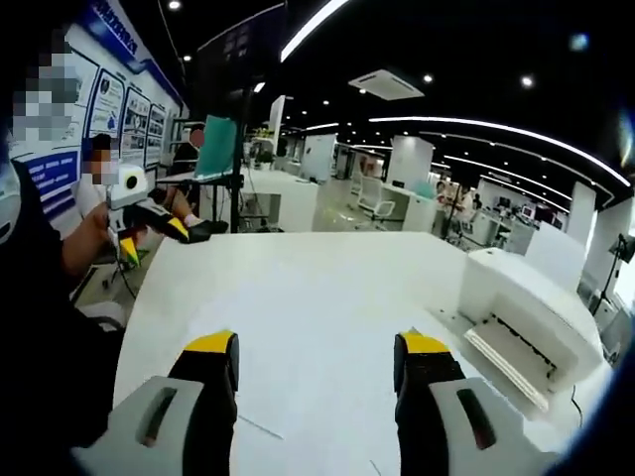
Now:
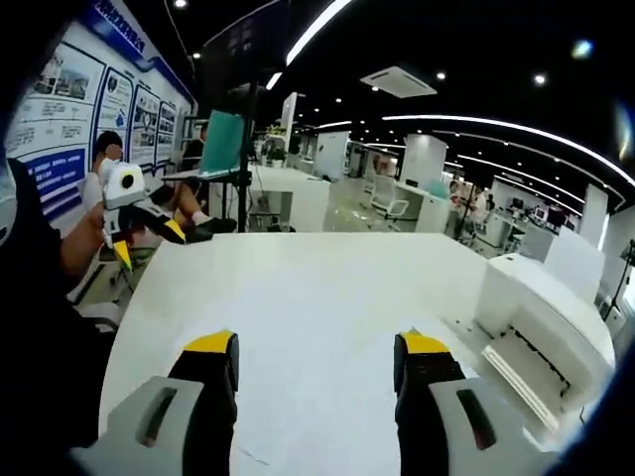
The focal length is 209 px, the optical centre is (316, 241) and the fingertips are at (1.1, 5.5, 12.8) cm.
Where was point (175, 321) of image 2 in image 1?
[176, 319]
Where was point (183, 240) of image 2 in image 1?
[186, 237]
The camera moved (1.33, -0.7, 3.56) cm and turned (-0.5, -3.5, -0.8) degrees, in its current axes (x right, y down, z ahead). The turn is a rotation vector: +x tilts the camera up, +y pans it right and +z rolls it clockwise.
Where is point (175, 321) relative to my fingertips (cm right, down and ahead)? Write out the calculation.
Same point in image 1: (176, 319)
Lens distortion: too large to triangulate
Depth ≈ 24.6 cm
Right of the camera ≈ -21.4 cm
Down from the camera ≈ 12.2 cm
Offset = (right, down, depth) − fingertips = (-21.4, 12.2, 24.6) − (1.1, 5.5, 12.8) = (-22.5, 6.7, 11.8) cm
Between the fingers? no
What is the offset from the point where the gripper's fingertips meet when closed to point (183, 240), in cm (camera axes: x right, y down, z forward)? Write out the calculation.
Same point in image 1: (186, 237)
Lens distortion: too large to triangulate
Depth ≈ 26.0 cm
Right of the camera ≈ -19.4 cm
Down from the camera ≈ -0.1 cm
Offset = (right, down, depth) − fingertips = (-19.4, -0.1, 26.0) − (1.1, 5.5, 12.8) = (-20.5, -5.6, 13.2) cm
Between the fingers? no
